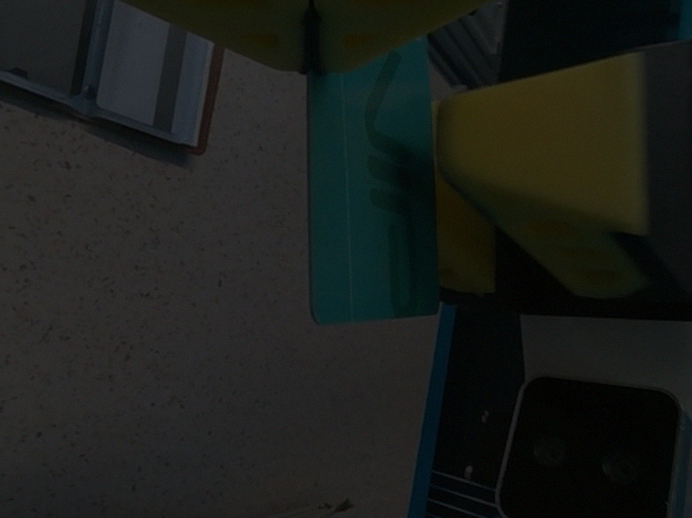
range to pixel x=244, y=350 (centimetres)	42.6
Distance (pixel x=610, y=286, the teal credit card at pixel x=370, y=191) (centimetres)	6.6
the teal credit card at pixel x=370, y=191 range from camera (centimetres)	10.4
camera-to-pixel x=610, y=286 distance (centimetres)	13.4
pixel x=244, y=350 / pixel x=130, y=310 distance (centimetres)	11.0
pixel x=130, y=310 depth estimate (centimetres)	33.7
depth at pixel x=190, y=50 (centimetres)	34.0
